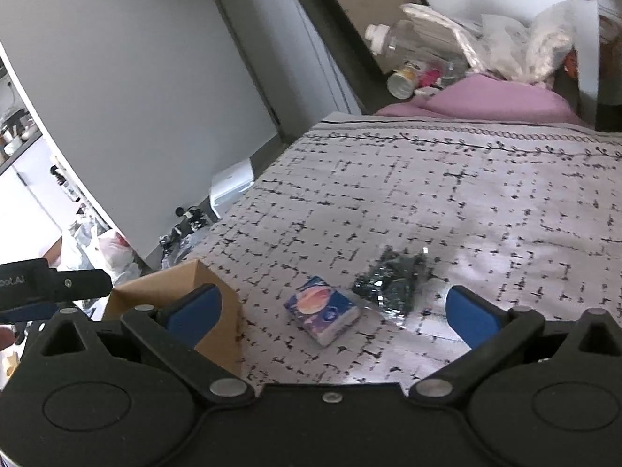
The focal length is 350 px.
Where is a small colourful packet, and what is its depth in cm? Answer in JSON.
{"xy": [321, 309], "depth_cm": 34.4}
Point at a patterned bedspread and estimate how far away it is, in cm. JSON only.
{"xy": [561, 220], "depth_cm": 31.5}
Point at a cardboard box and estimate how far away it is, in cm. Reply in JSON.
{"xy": [162, 288], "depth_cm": 37.7}
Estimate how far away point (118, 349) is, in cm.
7.0
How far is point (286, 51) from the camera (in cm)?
136.4
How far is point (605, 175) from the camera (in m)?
0.321
